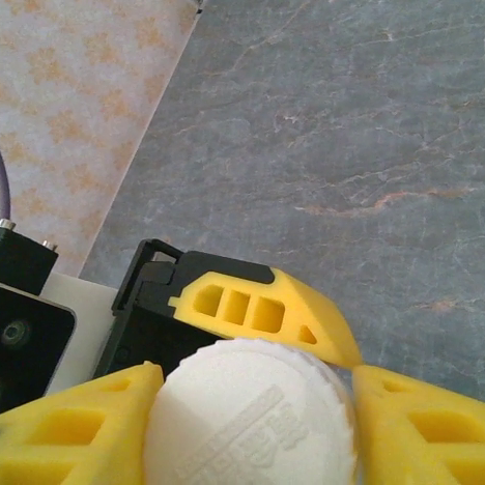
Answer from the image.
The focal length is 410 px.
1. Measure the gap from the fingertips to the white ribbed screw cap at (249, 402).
approx 1.5 centimetres
